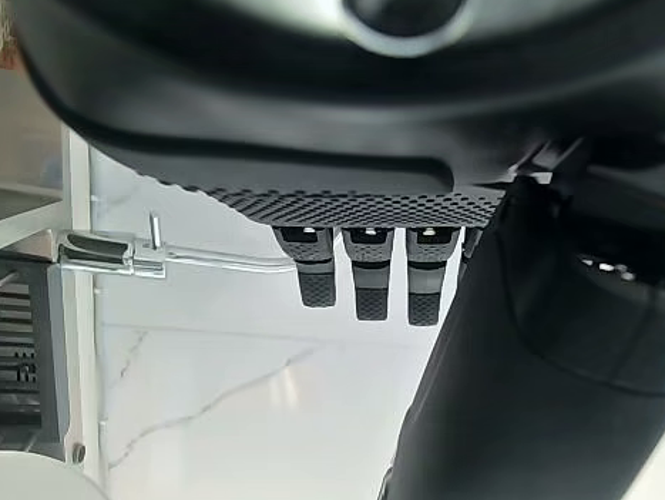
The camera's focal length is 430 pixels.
Of the two, the spot at pixel <6, 64> and the spot at pixel <187, 499>, the one nearest the camera is the spot at pixel <6, 64>.
The spot at pixel <309, 257> and the spot at pixel <224, 378> are 60.3 centimetres apart.
The spot at pixel <410, 418> sits 7.6 centimetres from the camera.
